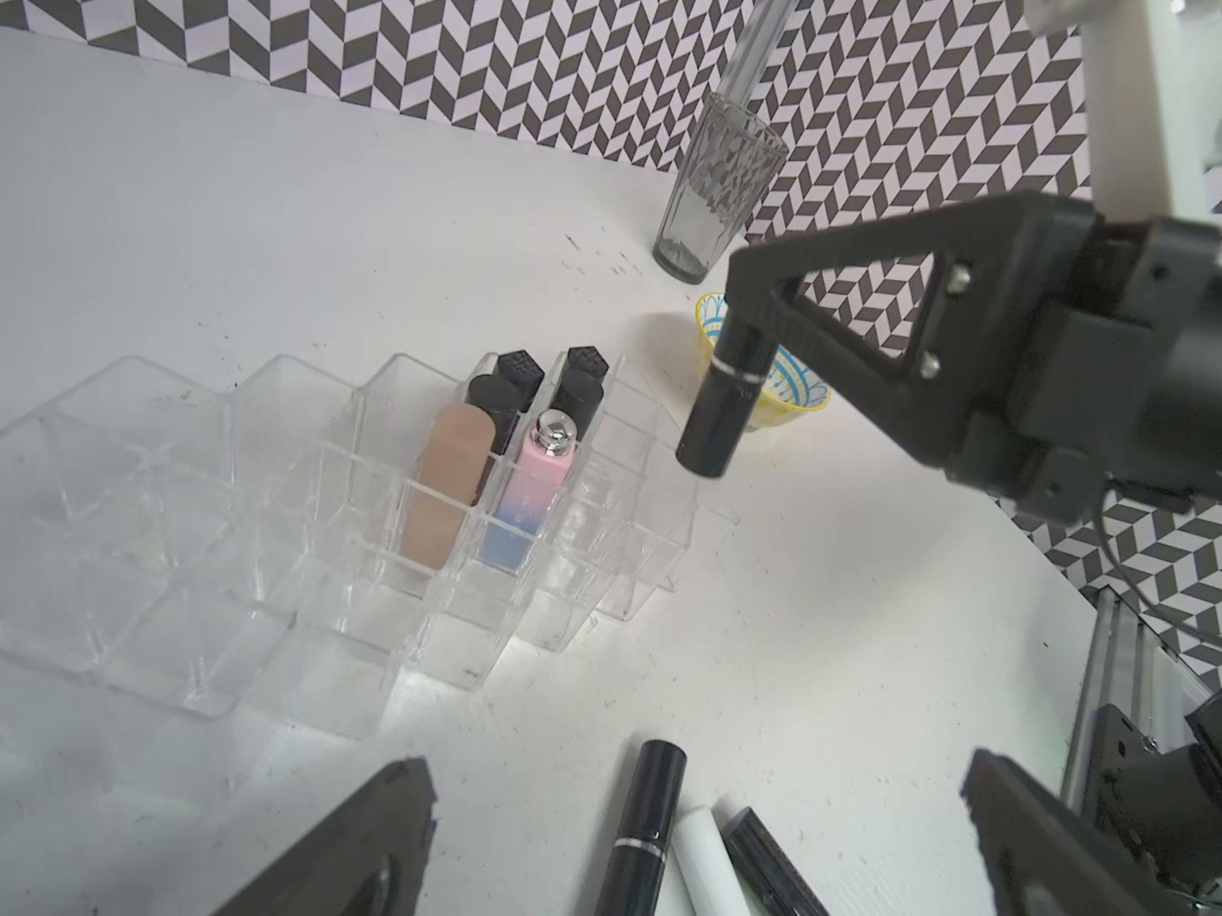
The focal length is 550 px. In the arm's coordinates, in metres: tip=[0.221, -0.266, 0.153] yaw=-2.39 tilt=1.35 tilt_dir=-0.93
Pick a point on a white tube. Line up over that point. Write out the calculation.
White tube: pixel (711, 861)
Going straight down, the gripper lands: below the picture
Error right in the picture ≈ 0.082 m
Error up in the picture ≈ 0.028 m
Picture right, in the arm's axes = (cos(yaw), sin(yaw)) = (cos(-2.39), sin(-2.39)) = (-0.731, -0.683)
Picture up, in the arm's axes = (-sin(yaw), cos(yaw)) = (0.683, -0.731)
Move = error right · picture right + error up · picture up = 0.082 · (-0.731, -0.683) + 0.028 · (0.683, -0.731) = (-0.041, -0.076) m
Goal = tip + move = (0.221, -0.266) + (-0.041, -0.076) = (0.180, -0.342) m
Length of the move = √((-0.041)² + (-0.076)²) = 0.086 m
Lined up to begin with (within 0.02 m)? 0.086 ≥ 0.02, so no
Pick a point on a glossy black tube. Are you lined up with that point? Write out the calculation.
Glossy black tube: pixel (646, 827)
Going straight down, the gripper lands: below the picture
Error right in the picture ≈ 0.053 m
Error up in the picture ≈ 0.034 m
Picture right, in the arm's axes = (cos(yaw), sin(yaw)) = (cos(-2.39), sin(-2.39)) = (-0.731, -0.683)
Picture up, in the arm's axes = (-sin(yaw), cos(yaw)) = (0.683, -0.731)
Move = error right · picture right + error up · picture up = 0.053 · (-0.731, -0.683) + 0.034 · (0.683, -0.731) = (-0.016, -0.061) m
Goal = tip + move = (0.221, -0.266) + (-0.016, -0.061) = (0.205, -0.327) m
Length of the move = √((-0.016)² + (-0.061)²) = 0.063 m
Lined up (within 0.02 m)? 0.063 ≥ 0.02, so no
